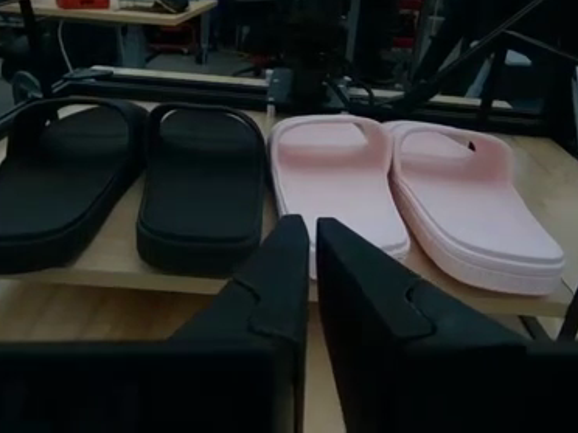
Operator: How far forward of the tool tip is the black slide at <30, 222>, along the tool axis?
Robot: 174 mm
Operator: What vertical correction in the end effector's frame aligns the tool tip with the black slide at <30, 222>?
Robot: down by 84 mm
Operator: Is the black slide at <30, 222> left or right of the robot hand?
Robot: left
